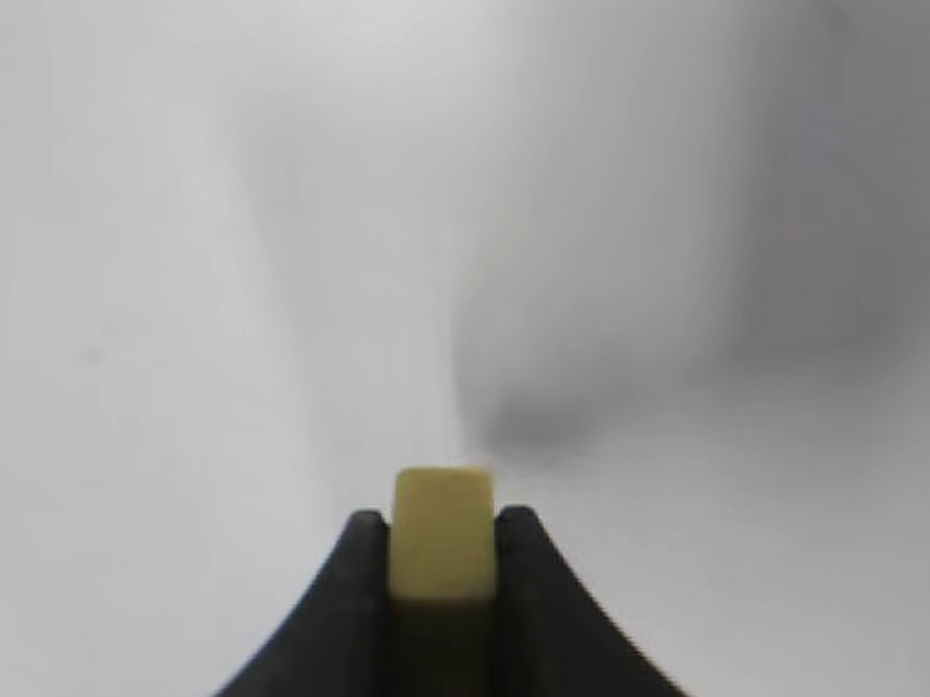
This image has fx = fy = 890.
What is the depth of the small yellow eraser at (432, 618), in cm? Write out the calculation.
Actual span ~ 1.1 cm
Endpoints: (392, 618), (491, 618)
Span in the image = 491 - 392 = 99 px
Depth = focal length * actual span / span in the image = 890 * 1.1 / 99 = 9.9 cm
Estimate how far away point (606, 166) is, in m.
0.12
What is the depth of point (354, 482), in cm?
15.7
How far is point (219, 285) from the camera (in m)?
0.14
